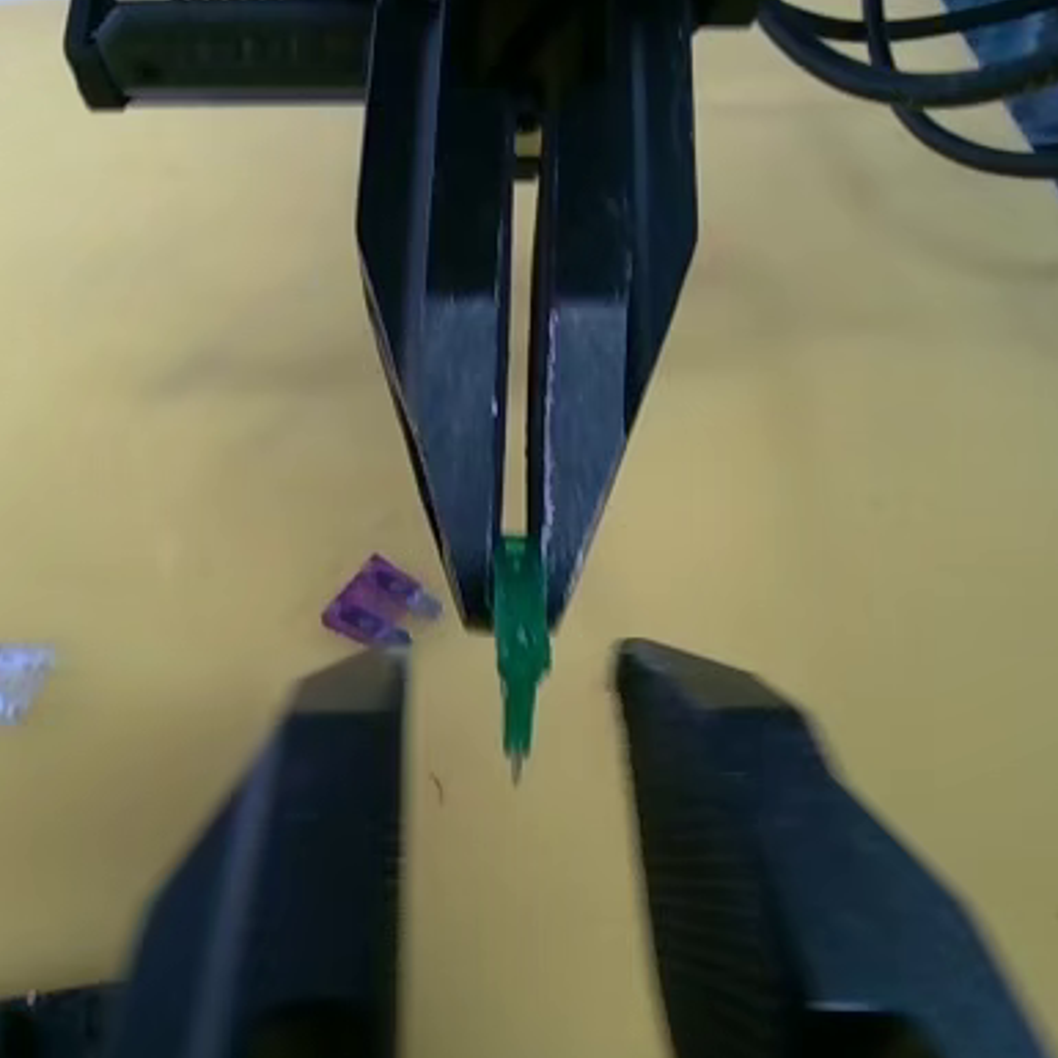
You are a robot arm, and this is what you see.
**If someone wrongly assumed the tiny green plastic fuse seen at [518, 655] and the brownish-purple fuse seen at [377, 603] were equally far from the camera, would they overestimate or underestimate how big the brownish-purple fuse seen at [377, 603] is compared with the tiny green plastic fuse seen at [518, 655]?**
underestimate

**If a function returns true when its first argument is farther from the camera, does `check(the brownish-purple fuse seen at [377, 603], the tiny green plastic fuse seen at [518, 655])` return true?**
yes

